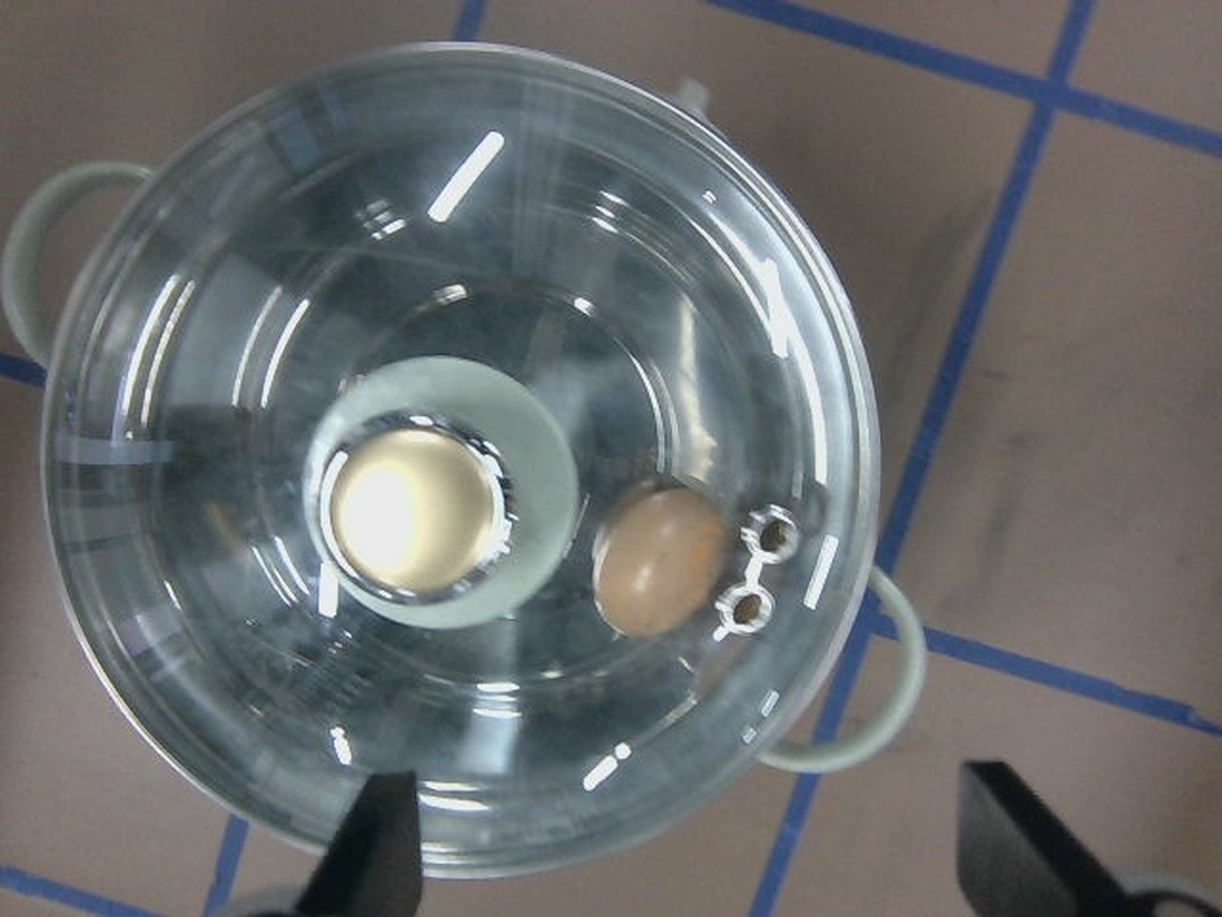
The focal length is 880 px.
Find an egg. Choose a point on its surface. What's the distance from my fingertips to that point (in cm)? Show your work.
Where the fingertips would meet: at (682, 784), depth ≈ 16.0 cm
Egg: at (659, 554), depth ≈ 31.7 cm
Ahead = object depth - fingertip depth = 31.7 - 16.0 = 15.7 cm
Right of the fingertips ≈ 0.2 cm
Down from the fingertips ≈ -2.3 cm
Distance = √(ahead² + right² + down²) = √(15.7² + 0.2² + (-2.3)²) = 15.9 cm
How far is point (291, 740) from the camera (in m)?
0.283
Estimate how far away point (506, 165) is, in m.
0.290
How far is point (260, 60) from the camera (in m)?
0.375
